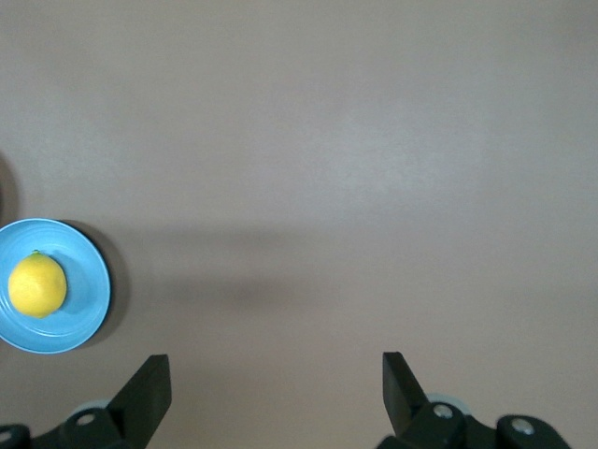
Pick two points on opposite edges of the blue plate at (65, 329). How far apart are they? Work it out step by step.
Actual span ~ 19.5 cm
Edge pixels: (55, 221), (55, 353)
Span in the image = 353 - 221 = 132 px
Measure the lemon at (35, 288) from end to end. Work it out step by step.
Actual span ~ 8.0 cm
Edge pixels: (24, 313), (51, 258)
Span in the image = sqrt((51 - 24)**2 + (313 - 258)**2) = 61 px
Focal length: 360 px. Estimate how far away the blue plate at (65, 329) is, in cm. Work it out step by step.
Distance = focal length * actual span / span in the image = 360 * 19.5 / 132 = 53.2 cm
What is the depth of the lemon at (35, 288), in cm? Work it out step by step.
Distance = focal length * actual span / span in the image = 360 * 8.0 / 61 = 47.2 cm
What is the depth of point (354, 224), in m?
0.515
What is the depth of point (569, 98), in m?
0.486
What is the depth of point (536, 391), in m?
0.528
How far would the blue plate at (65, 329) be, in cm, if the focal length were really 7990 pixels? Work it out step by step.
Distance = focal length * actual span / span in the image = 7990 * 19.5 / 132 = 1180.3 cm
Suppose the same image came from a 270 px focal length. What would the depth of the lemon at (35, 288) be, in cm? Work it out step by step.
Distance = focal length * actual span / span in the image = 270 * 8.0 / 61 = 35.4 cm
